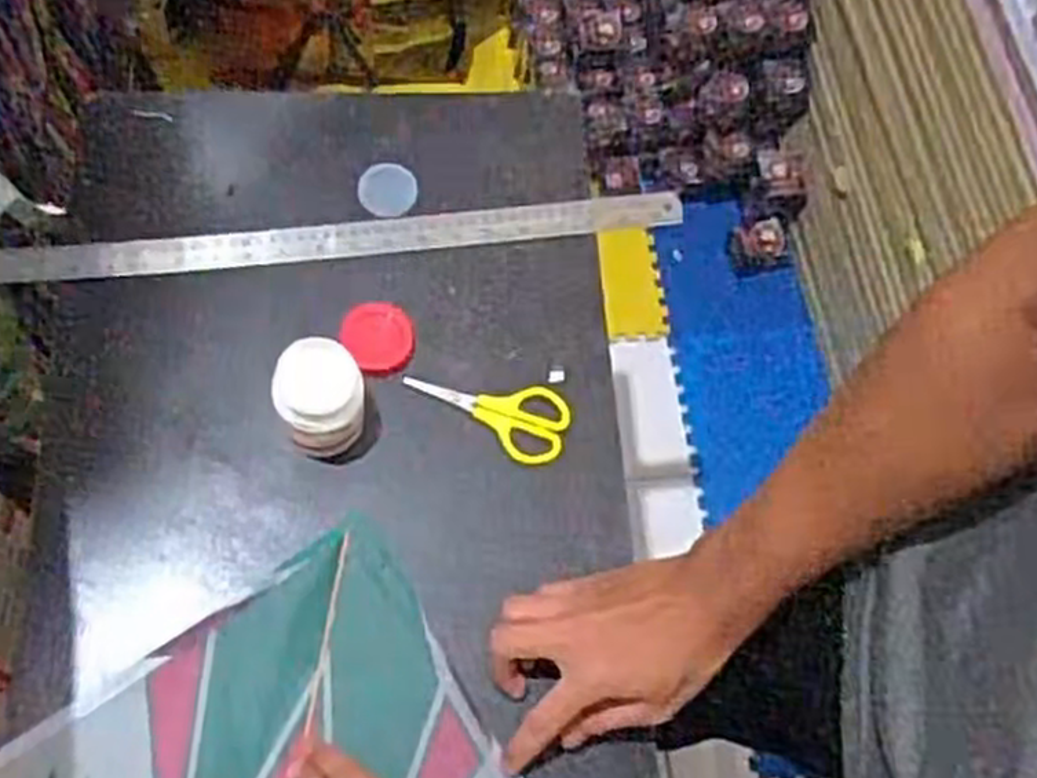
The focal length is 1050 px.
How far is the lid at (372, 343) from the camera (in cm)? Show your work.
Edge pixels: (338, 338), (416, 338)
Physical size ≈ 5.5 cm
Size in pixels = 416 − 338 = 78 px
Depth = focal length × physical size ÷ size in pixels = 1050 × 5.5 ÷ 78 = 74.0 cm
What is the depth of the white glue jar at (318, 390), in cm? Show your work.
Edge pixels: (318, 336), (318, 458)
Physical size ≈ 8.0 cm
Size in pixels = 458 − 336 = 122 px
Depth = focal length × physical size ÷ size in pixels = 1050 × 8.0 ÷ 122 = 68.9 cm
